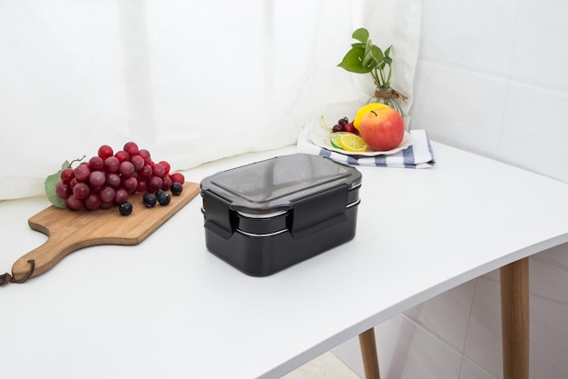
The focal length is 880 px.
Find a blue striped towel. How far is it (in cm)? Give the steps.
Pixel: (394, 160)
Endpoints: (298, 145), (432, 156)
Size in the image = sqrt((432 - 298)^2 + (156 - 145)^2) = 134 px
Real size: about 21.0 cm
Distance = focal length * real size / size in the image = 880 * 21.0 / 134 = 137.9 cm
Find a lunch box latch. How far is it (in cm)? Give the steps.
Pixel: (218, 214)
Endpoints: (207, 191), (228, 238)
Size in the image = sqrt((228 - 207)^2 + (238 - 191)^2) = 51 px
Real size: about 6.1 cm
Distance = focal length * real size / size in the image = 880 * 6.1 / 51 = 105.3 cm
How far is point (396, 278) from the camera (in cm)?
102.3
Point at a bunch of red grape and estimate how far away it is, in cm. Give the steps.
Pixel: (114, 178)
Endpoints: (55, 189), (181, 174)
Size in the image = sqrt((181 - 55)^2 + (189 - 174)^2) = 127 px
Real size: about 16.5 cm
Distance = focal length * real size / size in the image = 880 * 16.5 / 127 = 114.3 cm
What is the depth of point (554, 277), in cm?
130.3
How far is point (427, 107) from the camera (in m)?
1.501
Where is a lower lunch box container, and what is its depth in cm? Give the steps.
Pixel: (279, 212)
Endpoints: (204, 228), (358, 192)
Size in the image = sqrt((358 - 204)^2 + (228 - 192)^2) = 158 px
Real size: about 18.7 cm
Distance = focal length * real size / size in the image = 880 * 18.7 / 158 = 104.2 cm
